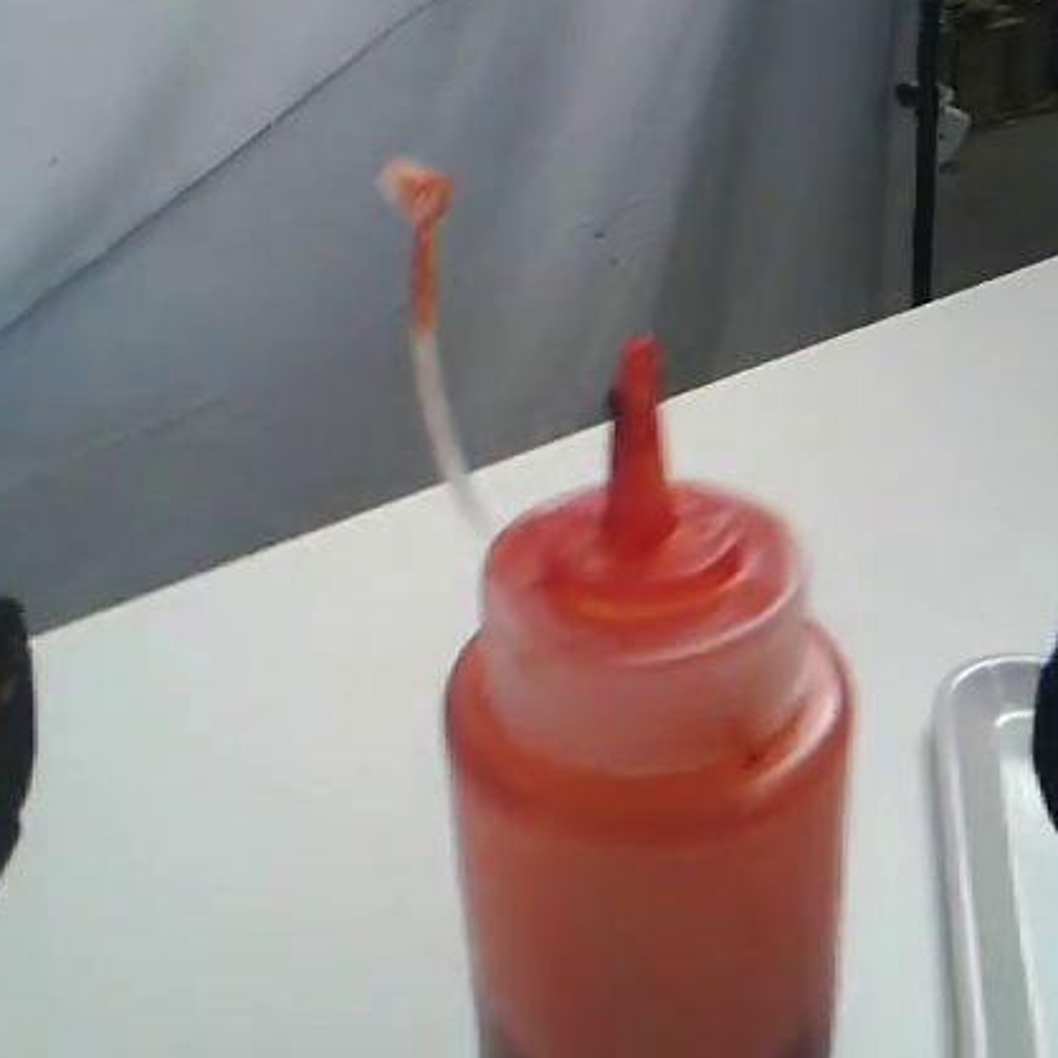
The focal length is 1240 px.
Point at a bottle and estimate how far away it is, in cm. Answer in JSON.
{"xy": [649, 704], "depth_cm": 18.3}
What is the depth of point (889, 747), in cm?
40.6
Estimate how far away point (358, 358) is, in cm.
114.3
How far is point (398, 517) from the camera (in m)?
0.566
